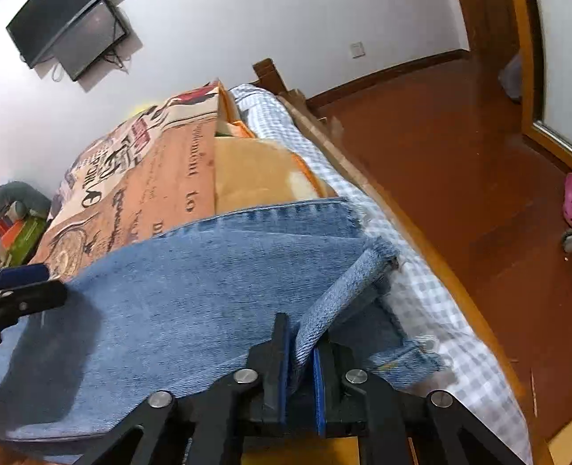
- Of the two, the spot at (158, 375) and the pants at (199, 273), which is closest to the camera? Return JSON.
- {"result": "spot at (158, 375)"}
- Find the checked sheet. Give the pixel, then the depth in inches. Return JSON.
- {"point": [451, 317], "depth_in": 7.5}
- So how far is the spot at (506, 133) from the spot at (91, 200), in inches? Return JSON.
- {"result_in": 55.2}
